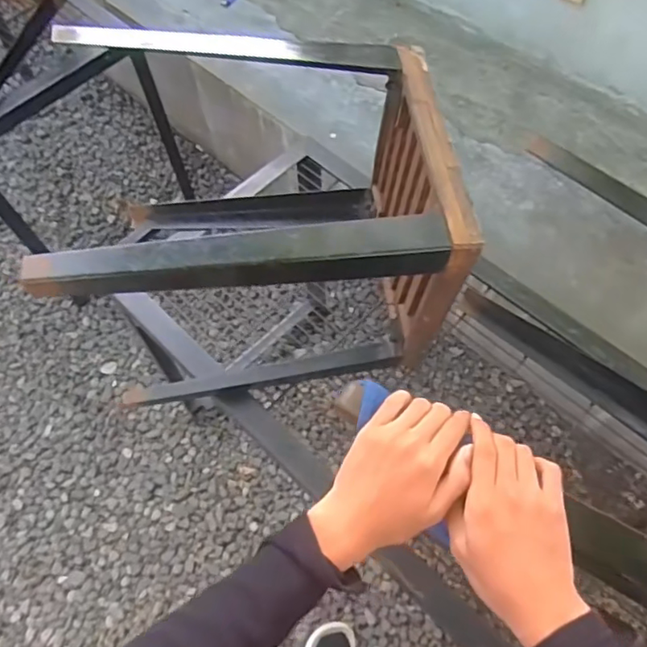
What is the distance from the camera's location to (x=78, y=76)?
4.302 feet

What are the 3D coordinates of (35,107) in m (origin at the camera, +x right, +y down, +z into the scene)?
(-0.659, -0.494, 1.279)

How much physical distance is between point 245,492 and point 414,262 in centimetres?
106.4

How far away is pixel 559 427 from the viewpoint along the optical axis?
5.033 feet

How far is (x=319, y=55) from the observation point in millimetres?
834

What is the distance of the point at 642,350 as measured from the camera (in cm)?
114.3

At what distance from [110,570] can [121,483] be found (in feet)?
0.71

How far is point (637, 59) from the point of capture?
1.44 m

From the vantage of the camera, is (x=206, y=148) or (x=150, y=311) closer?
(x=150, y=311)

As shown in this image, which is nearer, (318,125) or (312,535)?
(312,535)

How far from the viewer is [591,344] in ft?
2.97

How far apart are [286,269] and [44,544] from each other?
4.179ft

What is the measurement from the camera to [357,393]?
19.65 inches

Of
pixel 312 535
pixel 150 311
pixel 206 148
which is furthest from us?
pixel 206 148

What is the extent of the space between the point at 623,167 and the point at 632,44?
0.32m

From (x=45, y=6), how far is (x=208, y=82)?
1.564 ft

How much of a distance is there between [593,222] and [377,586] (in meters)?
1.01

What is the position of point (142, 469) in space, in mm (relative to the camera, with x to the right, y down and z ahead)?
(-494, 400, 1531)

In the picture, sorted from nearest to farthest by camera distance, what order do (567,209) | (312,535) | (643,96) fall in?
1. (312,535)
2. (567,209)
3. (643,96)

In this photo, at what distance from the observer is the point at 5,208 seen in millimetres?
1380

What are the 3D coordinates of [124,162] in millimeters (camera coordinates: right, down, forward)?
(-739, -598, 2075)

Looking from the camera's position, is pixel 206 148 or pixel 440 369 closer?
pixel 440 369

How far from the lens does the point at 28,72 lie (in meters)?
1.26
